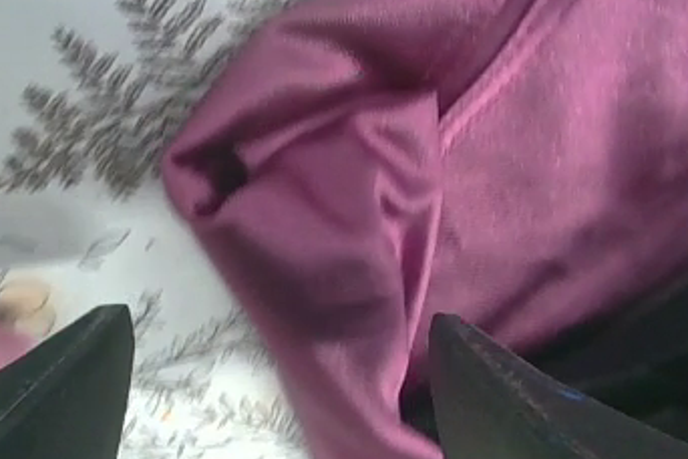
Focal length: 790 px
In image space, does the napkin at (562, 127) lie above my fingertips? yes
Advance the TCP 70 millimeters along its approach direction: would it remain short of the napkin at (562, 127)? no
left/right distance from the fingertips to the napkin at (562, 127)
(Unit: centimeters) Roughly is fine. 7 centimeters to the right
